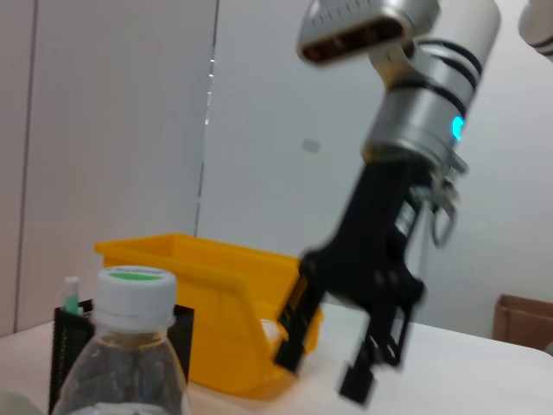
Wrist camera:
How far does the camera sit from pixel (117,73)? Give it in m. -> 0.700
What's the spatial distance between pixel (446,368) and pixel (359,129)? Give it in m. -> 0.401
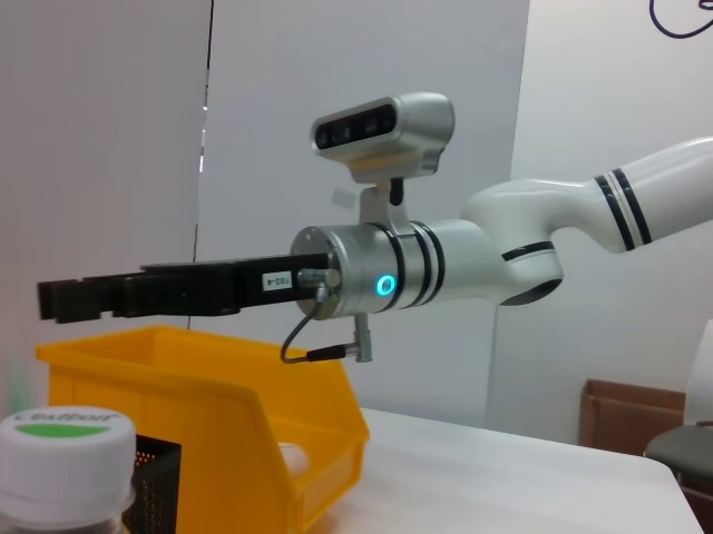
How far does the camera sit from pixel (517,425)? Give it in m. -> 2.706
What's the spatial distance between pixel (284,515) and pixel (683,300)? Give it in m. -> 2.477
